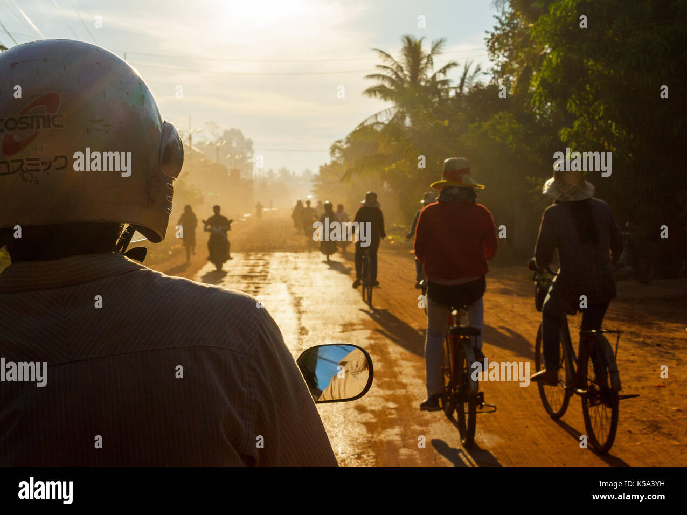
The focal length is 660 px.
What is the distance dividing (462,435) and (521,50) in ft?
72.0

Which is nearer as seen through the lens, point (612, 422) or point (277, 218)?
point (612, 422)

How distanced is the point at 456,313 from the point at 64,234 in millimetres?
4443

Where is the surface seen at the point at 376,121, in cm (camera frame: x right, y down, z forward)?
(196, -798, 3844)

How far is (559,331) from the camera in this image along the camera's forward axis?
5439mm

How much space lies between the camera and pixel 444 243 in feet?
17.6

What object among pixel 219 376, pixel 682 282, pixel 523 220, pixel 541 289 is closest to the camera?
pixel 219 376

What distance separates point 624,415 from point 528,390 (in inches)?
44.3

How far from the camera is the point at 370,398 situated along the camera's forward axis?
6.58 m

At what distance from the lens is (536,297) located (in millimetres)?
5794

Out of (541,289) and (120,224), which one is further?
(541,289)

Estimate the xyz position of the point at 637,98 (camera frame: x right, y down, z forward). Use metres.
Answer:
(5.97, -3.23, 13.35)

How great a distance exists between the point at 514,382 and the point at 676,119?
8137 mm

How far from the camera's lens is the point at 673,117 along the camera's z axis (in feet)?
42.3

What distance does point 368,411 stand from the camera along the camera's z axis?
20.2 feet

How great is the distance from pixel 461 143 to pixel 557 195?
20.4 metres

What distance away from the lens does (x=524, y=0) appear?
2486cm

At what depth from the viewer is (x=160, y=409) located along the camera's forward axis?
1.18 m

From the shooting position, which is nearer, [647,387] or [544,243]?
[544,243]

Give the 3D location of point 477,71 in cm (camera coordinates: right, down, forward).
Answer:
(698, -969, 3424)

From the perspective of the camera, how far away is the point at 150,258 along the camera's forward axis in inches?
892

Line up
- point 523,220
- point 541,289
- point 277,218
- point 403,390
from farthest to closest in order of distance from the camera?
point 277,218, point 523,220, point 403,390, point 541,289

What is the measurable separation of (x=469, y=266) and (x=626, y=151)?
34.3 ft
